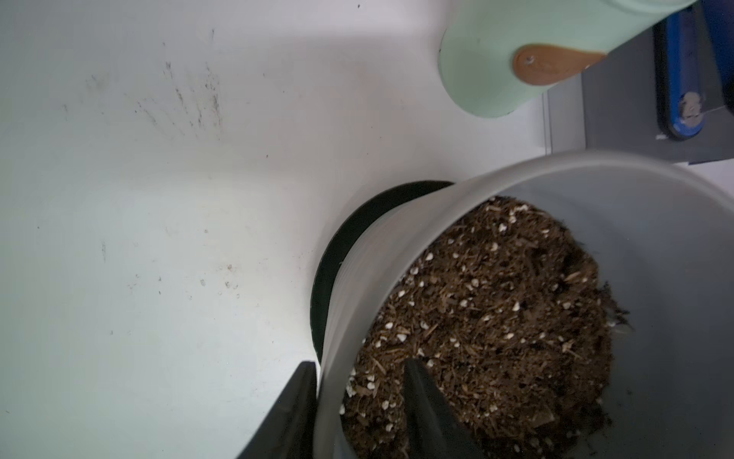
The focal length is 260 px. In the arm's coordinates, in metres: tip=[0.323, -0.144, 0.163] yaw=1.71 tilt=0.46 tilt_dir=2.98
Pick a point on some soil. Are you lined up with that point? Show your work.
Soil: at (498, 308)
Going straight down, the gripper lands at: (340, 277)
Error right in the image ~ 0.086 m
Error up in the image ~ 0.003 m
Image right, in the arm's axes = (cos(yaw), sin(yaw)) = (cos(1.71), sin(1.71)) = (-0.139, 0.990)
Image up, in the arm's axes = (-sin(yaw), cos(yaw)) = (-0.990, -0.139)
Move = error right * image right + error up * image up = 0.086 * (-0.139, 0.990) + 0.003 * (-0.990, -0.139) = (-0.015, 0.085) m
Target = tip + move = (0.323, -0.144) + (-0.015, 0.085) = (0.308, -0.059) m
Length of the move = sqrt((-0.015)**2 + 0.085**2) = 0.086 m
Lined up (within 0.02 m)? 0.086 >= 0.02, so no
